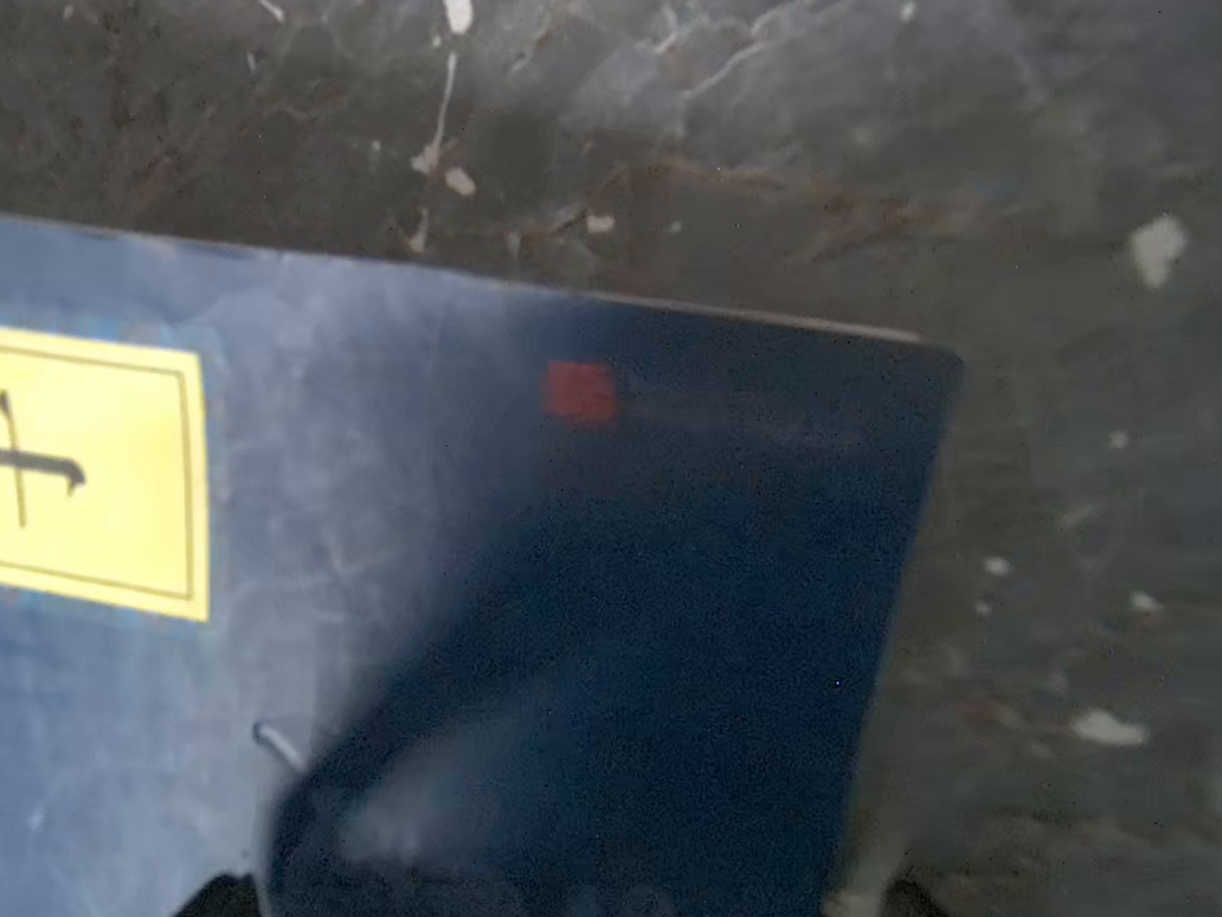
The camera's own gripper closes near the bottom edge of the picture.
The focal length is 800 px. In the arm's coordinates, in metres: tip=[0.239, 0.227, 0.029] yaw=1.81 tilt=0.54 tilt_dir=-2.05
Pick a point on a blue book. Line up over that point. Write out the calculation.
Blue book: pixel (11, 544)
Going straight down, the gripper lands at: (613, 821)
Gap right in the picture ≈ -0.060 m
Gap up in the picture ≈ 0.041 m
Picture right, in the arm's axes = (cos(yaw), sin(yaw)) = (cos(1.81), sin(1.81)) = (-0.237, 0.972)
Picture up, in the arm's axes = (-sin(yaw), cos(yaw)) = (-0.972, -0.237)
Move = gap right × picture right + gap up × picture up = -0.060 × (-0.237, 0.972) + 0.041 × (-0.972, -0.237) = (-0.026, -0.068) m
Goal = tip + move = (0.239, 0.227) + (-0.026, -0.068) = (0.213, 0.159) m
Distance to move = √((-0.026)² + (-0.068)²) = 0.073 m
Already lined up (within 0.02 m)? 0.073 ≥ 0.02, so no
